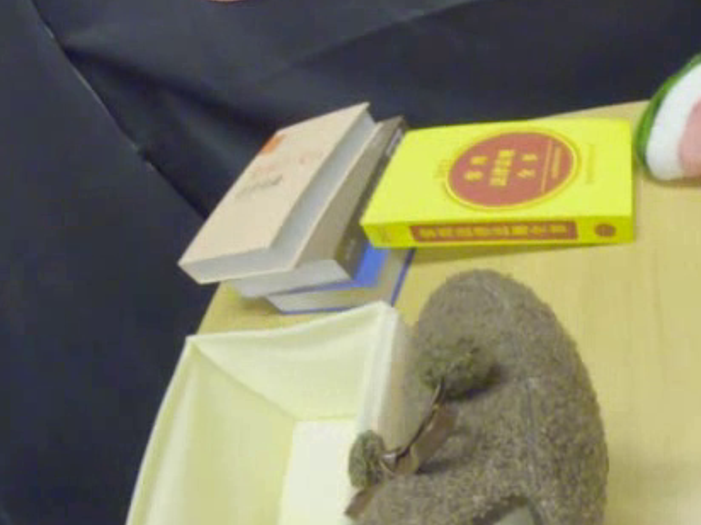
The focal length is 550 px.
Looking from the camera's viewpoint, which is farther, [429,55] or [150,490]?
[429,55]

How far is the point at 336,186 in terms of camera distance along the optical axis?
25.16 inches

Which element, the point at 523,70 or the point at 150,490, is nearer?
the point at 150,490

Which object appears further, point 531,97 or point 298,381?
point 531,97

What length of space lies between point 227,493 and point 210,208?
83.6 centimetres

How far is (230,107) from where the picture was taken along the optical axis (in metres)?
0.95

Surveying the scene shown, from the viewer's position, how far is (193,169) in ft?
3.53

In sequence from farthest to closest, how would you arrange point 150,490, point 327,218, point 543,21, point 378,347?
point 543,21 → point 327,218 → point 150,490 → point 378,347

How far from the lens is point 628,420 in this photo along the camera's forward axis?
32.6cm

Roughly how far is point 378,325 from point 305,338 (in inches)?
2.46

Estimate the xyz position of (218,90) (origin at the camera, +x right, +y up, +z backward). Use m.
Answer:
(-0.271, 0.347, -0.932)

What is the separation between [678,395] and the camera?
320 mm

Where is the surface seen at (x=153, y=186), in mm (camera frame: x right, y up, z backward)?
(-410, 177, -1030)

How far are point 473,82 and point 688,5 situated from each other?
0.34m

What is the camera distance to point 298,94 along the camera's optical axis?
2.947ft

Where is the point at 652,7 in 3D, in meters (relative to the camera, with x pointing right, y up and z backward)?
(0.361, 0.429, -0.605)

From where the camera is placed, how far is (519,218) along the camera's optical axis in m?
0.48

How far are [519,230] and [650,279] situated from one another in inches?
5.26

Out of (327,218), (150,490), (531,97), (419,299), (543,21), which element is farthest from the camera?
(531,97)

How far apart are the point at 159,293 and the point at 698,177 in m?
0.94

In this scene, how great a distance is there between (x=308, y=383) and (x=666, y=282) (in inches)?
11.96

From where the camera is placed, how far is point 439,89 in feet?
2.68

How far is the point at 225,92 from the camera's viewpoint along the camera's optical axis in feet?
3.06
